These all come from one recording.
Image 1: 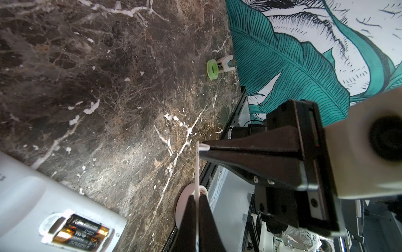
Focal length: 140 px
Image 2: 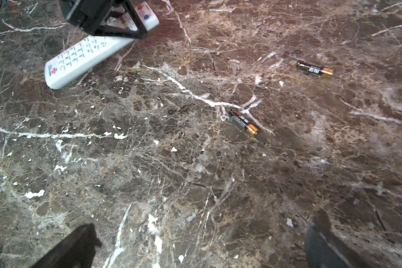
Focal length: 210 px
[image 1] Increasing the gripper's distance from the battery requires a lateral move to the right.
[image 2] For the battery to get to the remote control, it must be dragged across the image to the left.
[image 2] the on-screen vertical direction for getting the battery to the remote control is up
